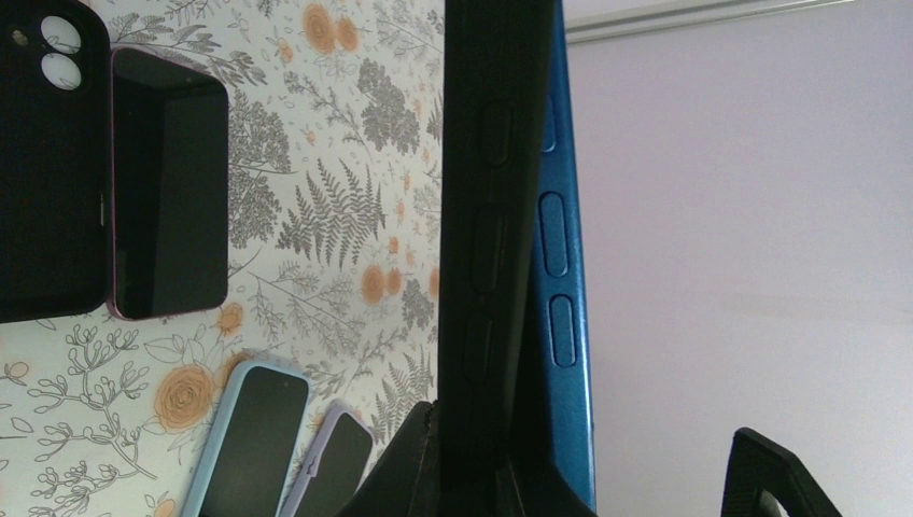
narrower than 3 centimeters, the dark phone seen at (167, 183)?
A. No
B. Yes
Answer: A
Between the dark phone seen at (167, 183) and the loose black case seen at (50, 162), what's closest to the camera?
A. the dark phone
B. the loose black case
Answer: B
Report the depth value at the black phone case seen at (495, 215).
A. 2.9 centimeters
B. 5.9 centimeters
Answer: B
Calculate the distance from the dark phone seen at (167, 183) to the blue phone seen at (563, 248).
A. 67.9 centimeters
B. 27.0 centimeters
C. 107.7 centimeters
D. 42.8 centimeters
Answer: B
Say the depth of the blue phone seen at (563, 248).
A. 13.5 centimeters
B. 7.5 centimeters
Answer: B
